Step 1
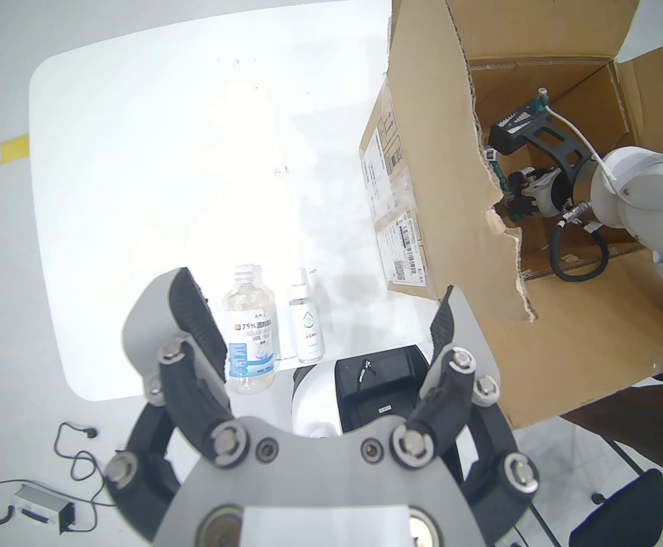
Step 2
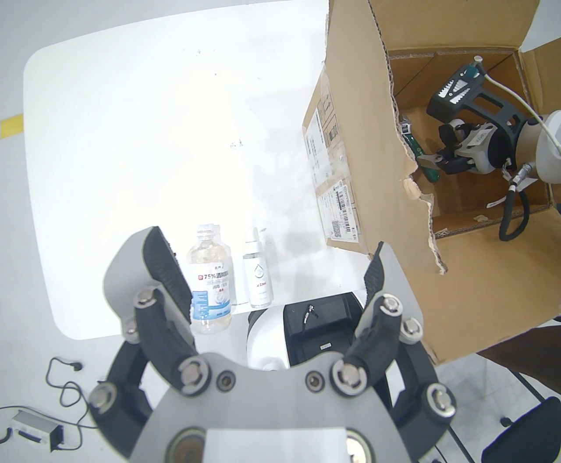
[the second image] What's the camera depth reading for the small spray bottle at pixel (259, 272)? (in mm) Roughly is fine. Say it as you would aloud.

Three hundred sixty millimetres

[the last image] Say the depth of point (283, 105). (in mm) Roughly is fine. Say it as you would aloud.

Three hundred ninety-seven millimetres

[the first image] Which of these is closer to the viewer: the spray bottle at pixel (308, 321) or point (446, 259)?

Point (446, 259)

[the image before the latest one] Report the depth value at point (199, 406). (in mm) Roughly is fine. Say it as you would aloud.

Sixty-eight millimetres

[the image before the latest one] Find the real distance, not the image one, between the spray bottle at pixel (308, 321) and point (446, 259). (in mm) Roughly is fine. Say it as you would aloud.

Two hundred twenty-five millimetres

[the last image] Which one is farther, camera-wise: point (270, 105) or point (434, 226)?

Point (270, 105)

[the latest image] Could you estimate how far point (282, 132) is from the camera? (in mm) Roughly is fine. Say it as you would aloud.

Three hundred ninety-eight millimetres

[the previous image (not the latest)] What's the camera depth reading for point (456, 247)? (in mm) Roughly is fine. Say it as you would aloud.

One hundred sixty-six millimetres

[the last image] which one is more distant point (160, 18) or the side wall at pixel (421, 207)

Point (160, 18)

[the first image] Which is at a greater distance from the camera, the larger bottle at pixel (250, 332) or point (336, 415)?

Point (336, 415)

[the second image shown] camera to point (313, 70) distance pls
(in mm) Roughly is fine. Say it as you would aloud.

Three hundred ninety-eight millimetres

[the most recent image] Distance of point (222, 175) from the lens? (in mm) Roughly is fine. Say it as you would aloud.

Three hundred ninety-two millimetres

